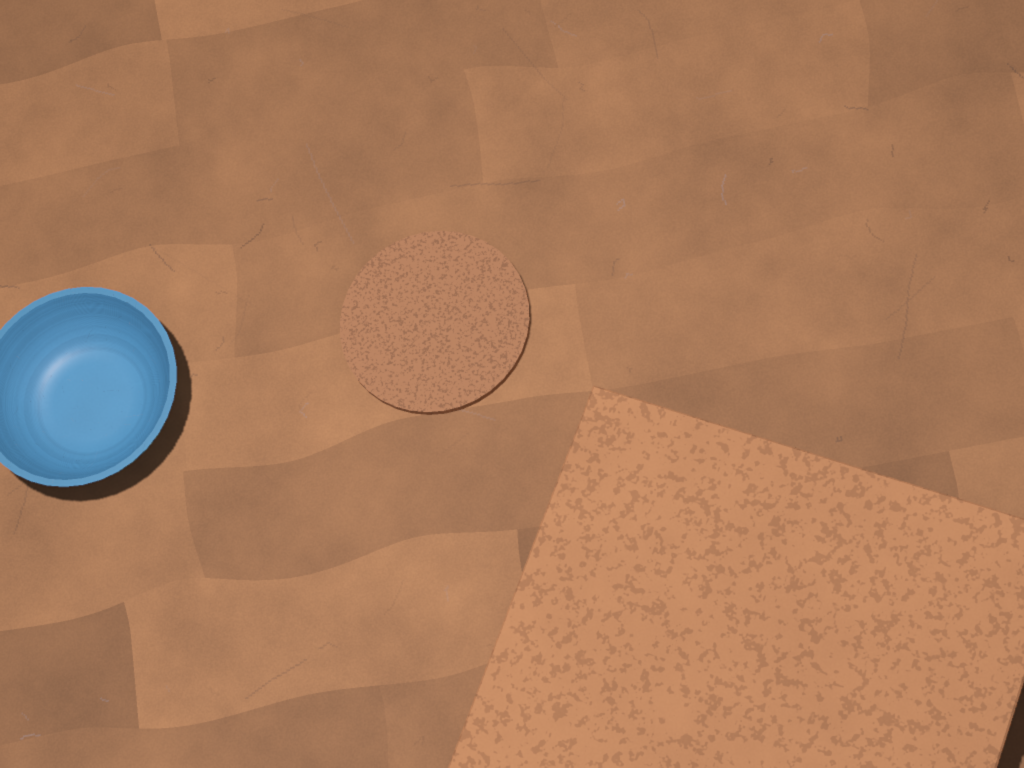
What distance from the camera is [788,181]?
967 mm

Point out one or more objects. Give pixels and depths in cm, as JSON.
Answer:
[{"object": "bowl", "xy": [82, 385], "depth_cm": 98.6}]

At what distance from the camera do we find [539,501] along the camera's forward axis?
93.8cm

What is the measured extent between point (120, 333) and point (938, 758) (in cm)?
40.4

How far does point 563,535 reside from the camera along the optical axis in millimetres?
898

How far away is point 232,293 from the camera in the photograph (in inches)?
39.11

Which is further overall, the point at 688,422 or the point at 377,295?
the point at 377,295

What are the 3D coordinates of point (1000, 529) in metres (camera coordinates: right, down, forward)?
(0.194, 0.058, 0.869)

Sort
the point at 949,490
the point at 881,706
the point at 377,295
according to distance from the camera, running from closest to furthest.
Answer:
1. the point at 881,706
2. the point at 949,490
3. the point at 377,295

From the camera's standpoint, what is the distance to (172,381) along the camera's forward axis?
37.60 inches

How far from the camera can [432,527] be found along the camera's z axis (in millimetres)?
942

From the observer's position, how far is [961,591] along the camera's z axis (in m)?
0.864

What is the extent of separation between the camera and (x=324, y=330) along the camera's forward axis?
38.59 inches

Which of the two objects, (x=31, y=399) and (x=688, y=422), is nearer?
(x=688, y=422)

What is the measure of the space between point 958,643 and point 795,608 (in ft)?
0.212

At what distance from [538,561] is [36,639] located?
22.9 centimetres

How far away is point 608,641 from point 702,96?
260 mm

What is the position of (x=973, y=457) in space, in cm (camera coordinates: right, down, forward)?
(19.2, 3.1, 91.3)
